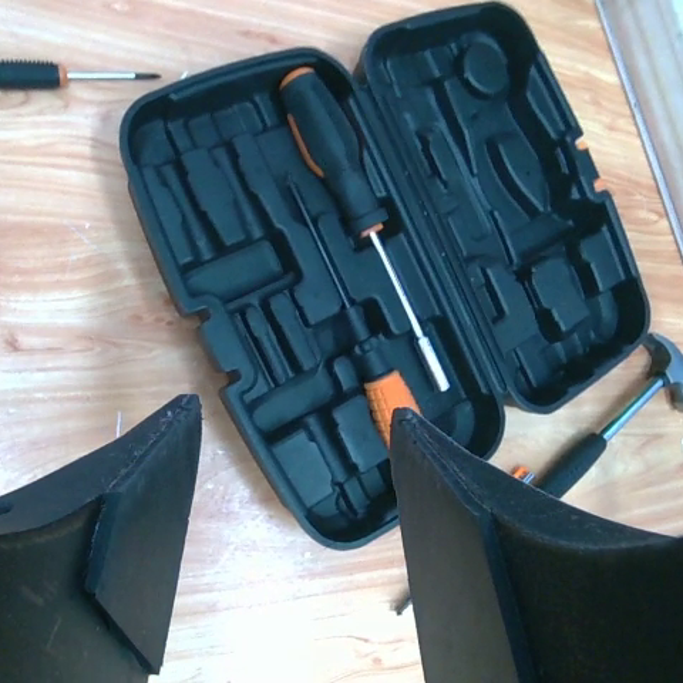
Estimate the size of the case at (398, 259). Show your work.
Actual size ≈ 25.1 cm
Edges: (296, 50), (492, 451)
Size in pixels = √((492 - 296)² + (451 - 50)²) = 446 px
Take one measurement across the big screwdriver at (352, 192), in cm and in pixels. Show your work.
Actual size ≈ 19.7 cm
Edges: (292, 71), (449, 385)
Size in pixels = √((449 - 292)² + (385 - 71)²) = 351 px
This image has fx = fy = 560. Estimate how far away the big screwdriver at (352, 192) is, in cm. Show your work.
Distance from the camera = focal length · actual size / size in pixels = 560 · 19.7 / 351 = 31.4 cm
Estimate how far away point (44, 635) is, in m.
0.064
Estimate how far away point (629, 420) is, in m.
0.410
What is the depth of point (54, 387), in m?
0.269
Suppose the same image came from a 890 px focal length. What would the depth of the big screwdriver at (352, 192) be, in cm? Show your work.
Distance from the camera = focal length · actual size / size in pixels = 890 · 19.7 / 351 = 50.0 cm
